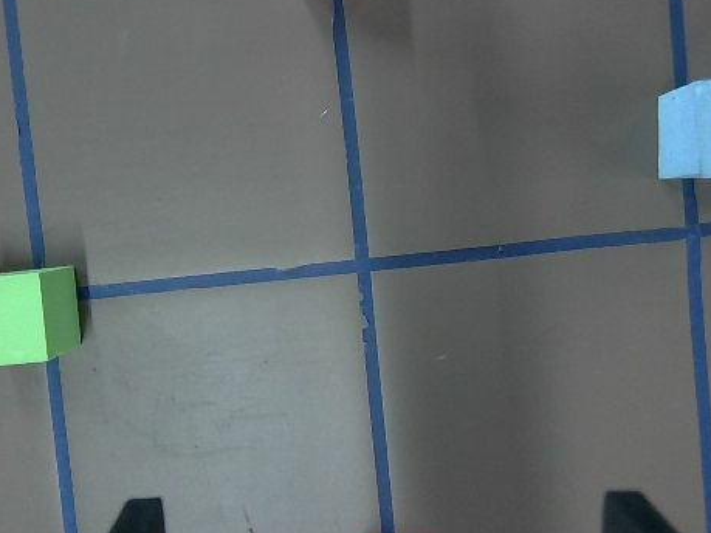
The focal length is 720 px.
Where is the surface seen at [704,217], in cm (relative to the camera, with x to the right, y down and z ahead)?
(25.2, -3.5, 53.0)

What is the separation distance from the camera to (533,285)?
1.745ft

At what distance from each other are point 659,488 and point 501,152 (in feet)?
0.897

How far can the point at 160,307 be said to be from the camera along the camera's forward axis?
0.530 m

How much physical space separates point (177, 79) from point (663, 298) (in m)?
0.389

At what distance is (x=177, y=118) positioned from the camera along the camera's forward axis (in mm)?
522

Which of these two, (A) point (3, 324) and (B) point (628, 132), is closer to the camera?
(A) point (3, 324)

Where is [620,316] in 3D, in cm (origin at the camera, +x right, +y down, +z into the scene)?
(19.3, 3.7, 53.4)

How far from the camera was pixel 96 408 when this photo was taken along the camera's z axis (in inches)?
21.02

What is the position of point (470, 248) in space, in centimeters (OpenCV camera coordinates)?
(8.4, -1.3, 53.0)

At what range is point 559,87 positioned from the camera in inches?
20.63

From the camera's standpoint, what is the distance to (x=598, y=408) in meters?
0.538

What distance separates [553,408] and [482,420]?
5.3 centimetres

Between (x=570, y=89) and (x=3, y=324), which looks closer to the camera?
(x=3, y=324)

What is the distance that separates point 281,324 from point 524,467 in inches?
8.20

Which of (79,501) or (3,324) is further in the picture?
(79,501)

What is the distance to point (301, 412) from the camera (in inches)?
21.09

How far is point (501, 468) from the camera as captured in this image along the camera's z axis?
0.540 m

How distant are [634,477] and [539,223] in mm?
200

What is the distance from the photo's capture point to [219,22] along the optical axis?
51.8 cm

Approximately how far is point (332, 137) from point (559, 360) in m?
0.234
